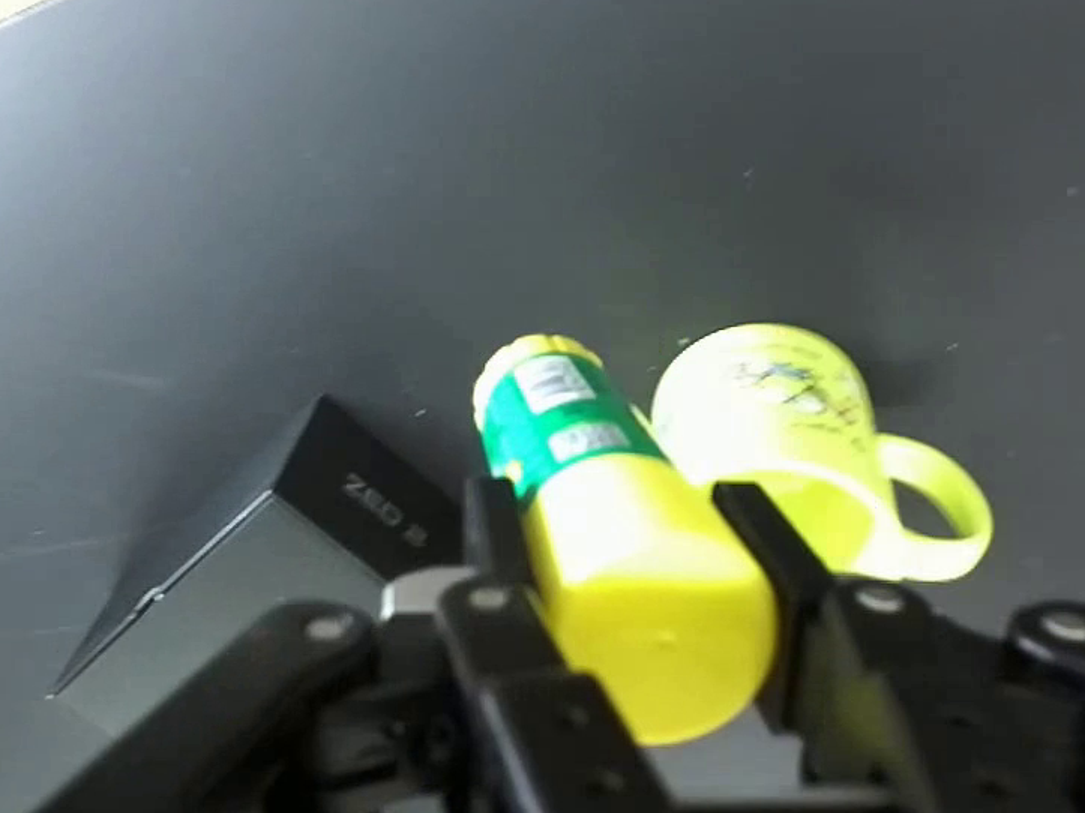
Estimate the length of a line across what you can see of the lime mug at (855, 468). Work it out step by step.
Physical size ~ 13.3 cm
Opposite edges: (673, 359), (987, 548)
Size in pixels = sqrt((987 - 673)**2 + (548 - 359)**2) = 366 px
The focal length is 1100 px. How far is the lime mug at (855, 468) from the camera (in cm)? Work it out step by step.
Depth = focal length * physical size / size in pixels = 1100 * 13.3 / 366 = 40.0 cm
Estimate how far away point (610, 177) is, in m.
0.417
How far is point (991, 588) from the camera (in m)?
0.488
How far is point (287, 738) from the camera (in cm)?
10.3
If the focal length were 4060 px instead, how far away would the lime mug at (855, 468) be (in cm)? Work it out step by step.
Depth = focal length * physical size / size in pixels = 4060 * 13.3 / 366 = 147.5 cm
